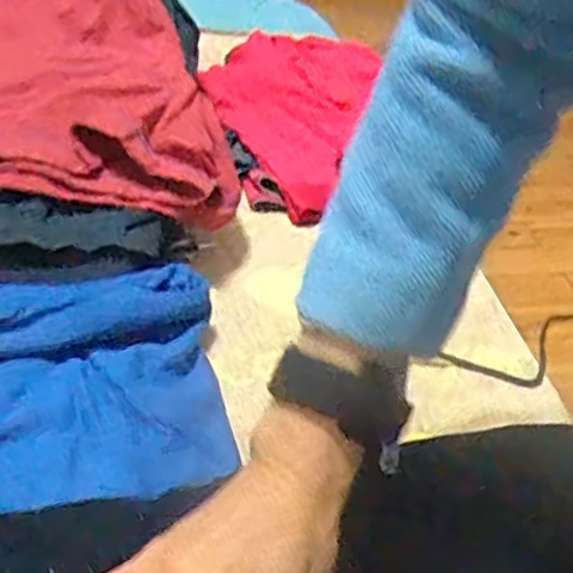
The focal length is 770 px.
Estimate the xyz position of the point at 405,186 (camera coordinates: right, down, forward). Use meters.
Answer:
(0.049, -0.040, 0.322)

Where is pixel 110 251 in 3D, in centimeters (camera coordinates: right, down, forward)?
(-11.8, -2.2, 52.4)

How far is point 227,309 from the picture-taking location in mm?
572

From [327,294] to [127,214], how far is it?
0.818 ft

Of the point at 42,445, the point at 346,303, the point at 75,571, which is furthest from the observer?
the point at 42,445

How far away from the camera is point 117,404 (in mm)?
469

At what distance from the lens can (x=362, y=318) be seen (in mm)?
326

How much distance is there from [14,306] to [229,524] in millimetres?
244

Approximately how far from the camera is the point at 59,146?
1.842ft

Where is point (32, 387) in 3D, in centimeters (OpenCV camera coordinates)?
(-15.4, 6.2, 46.4)

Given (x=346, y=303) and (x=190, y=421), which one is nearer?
(x=346, y=303)

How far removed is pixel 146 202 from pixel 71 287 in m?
0.086

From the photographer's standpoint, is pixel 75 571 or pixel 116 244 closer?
pixel 75 571

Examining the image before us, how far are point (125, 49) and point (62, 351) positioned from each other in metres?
0.333

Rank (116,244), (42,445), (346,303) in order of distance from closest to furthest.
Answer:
(346,303) < (42,445) < (116,244)

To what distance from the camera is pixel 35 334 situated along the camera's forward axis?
0.486 m

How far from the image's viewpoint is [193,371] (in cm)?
49.7

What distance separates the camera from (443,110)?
314mm

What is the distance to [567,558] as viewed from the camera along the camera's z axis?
19.37 inches

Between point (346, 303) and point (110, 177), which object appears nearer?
point (346, 303)

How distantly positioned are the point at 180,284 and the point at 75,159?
4.78 inches

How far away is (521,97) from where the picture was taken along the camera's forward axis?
31.0 centimetres

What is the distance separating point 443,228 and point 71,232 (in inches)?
11.48
